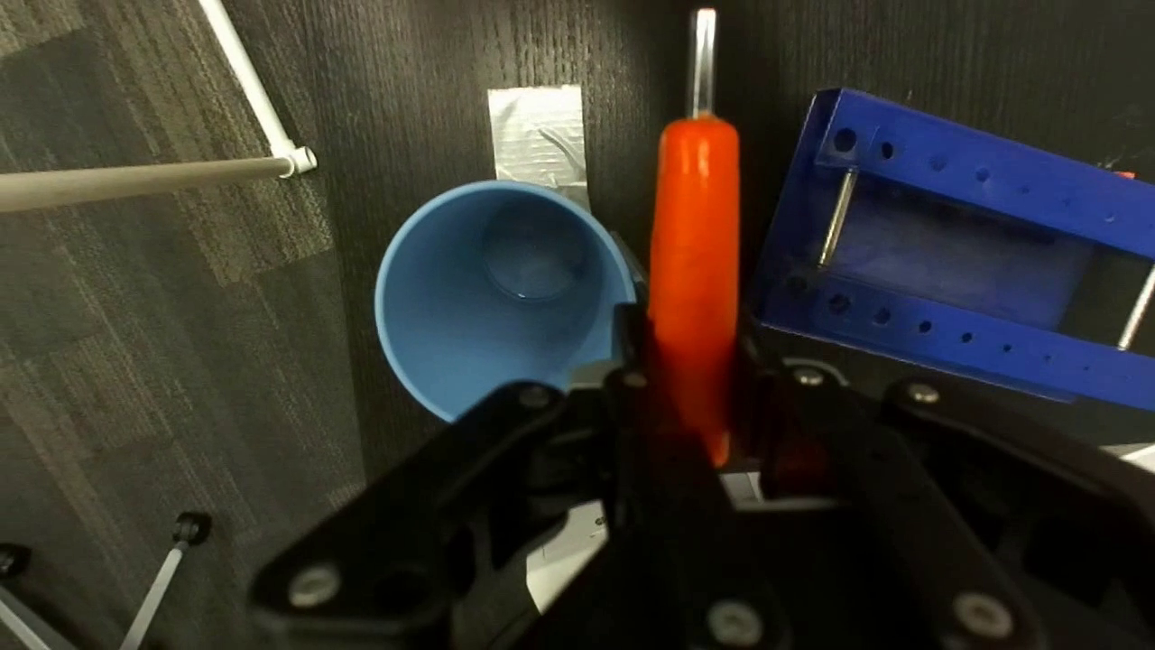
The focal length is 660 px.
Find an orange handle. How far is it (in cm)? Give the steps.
Pixel: (696, 210)
Opposite edges: (649, 287), (737, 290)
Apparent size = √((737 − 649)² + (290 − 287)²) = 88 px
Physical size ≈ 2.1 cm
Distance from the camera = focal length × physical size ÷ apparent size = 660 × 2.1 ÷ 88 = 15.8 cm
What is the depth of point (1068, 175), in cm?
28.6
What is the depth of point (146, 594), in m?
1.464
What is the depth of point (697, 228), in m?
0.153
